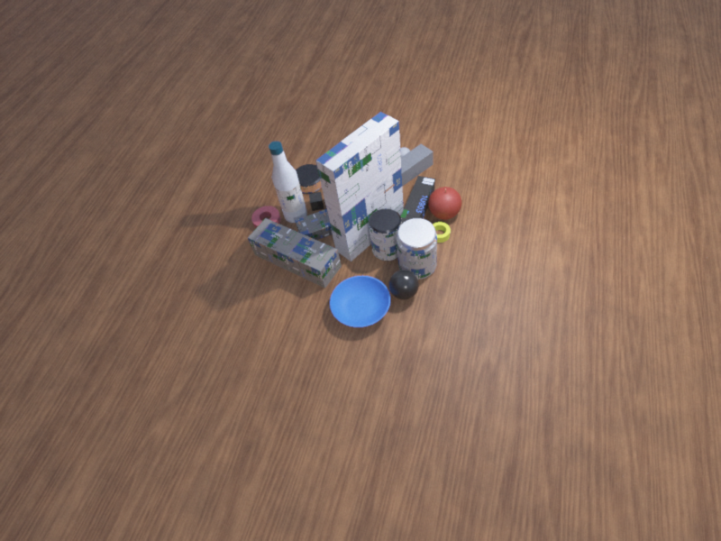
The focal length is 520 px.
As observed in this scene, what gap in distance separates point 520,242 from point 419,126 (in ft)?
1.621

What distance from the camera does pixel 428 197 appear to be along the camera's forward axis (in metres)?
1.313

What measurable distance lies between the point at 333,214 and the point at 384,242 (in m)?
0.133

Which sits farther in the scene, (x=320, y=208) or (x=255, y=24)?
(x=255, y=24)

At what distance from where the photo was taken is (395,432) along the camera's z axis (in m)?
1.005

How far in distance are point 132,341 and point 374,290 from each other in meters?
0.561

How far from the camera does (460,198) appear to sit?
1.264 m

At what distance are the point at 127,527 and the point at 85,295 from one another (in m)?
0.577

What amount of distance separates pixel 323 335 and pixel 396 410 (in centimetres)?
23.1

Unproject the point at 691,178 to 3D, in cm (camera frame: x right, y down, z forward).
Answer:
(82.2, -22.9, 130.1)

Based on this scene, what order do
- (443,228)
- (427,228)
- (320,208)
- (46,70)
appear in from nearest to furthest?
(427,228)
(443,228)
(320,208)
(46,70)

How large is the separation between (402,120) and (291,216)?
1.569 feet

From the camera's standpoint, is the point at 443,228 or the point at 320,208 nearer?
the point at 443,228

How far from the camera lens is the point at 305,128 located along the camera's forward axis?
1.569 m

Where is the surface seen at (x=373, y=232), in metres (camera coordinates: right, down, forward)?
(0.029, -0.086, 1.175)

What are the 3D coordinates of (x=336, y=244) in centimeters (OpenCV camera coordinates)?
(-5.7, -6.1, 125.4)

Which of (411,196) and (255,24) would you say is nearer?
(411,196)

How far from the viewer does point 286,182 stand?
123.7 centimetres

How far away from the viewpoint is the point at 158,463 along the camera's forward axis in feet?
3.333

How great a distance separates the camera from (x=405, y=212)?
4.200ft

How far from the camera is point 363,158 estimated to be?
1.070 metres

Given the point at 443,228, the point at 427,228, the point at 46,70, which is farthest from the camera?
the point at 46,70

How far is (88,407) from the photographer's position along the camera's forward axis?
1.102 metres
